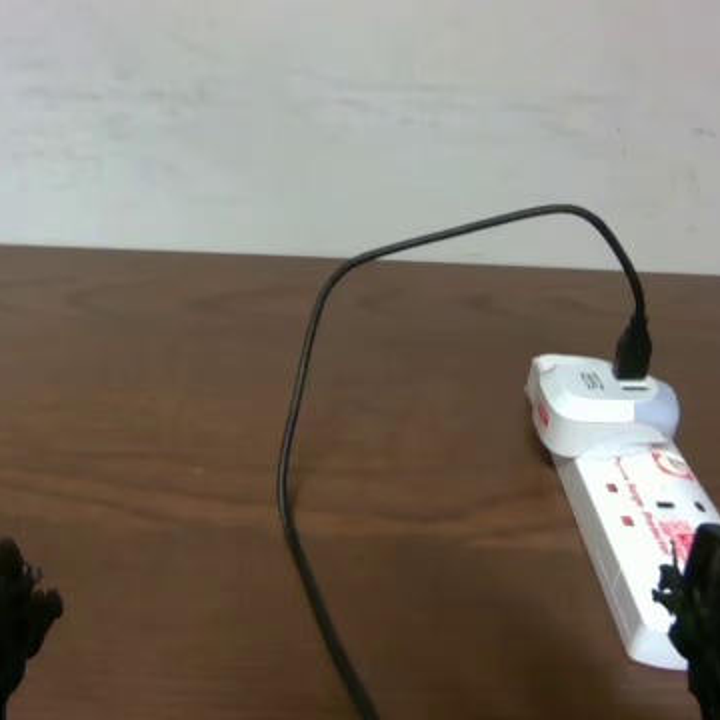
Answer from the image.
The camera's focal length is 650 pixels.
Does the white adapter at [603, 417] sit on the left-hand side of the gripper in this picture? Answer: no
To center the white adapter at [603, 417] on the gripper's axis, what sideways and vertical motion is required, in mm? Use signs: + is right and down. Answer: (131, 93)
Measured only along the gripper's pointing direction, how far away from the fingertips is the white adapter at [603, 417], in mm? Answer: 215
